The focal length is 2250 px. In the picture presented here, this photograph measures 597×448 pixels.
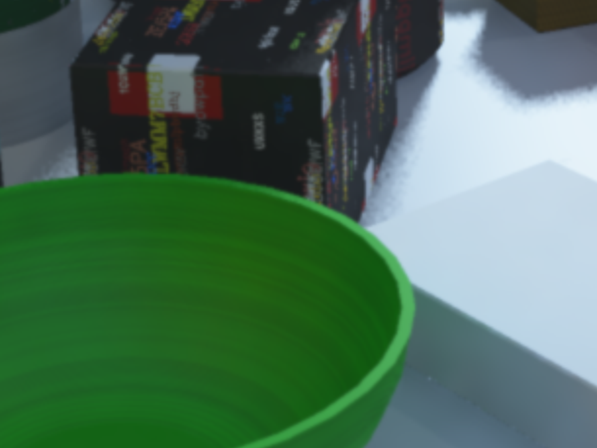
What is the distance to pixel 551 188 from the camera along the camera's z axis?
640 millimetres

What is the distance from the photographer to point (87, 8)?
33.63 inches

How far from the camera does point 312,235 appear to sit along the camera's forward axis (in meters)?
0.573

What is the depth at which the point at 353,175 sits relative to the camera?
666 millimetres

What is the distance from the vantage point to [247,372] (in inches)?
22.79

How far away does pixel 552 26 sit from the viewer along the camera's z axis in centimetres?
81.4
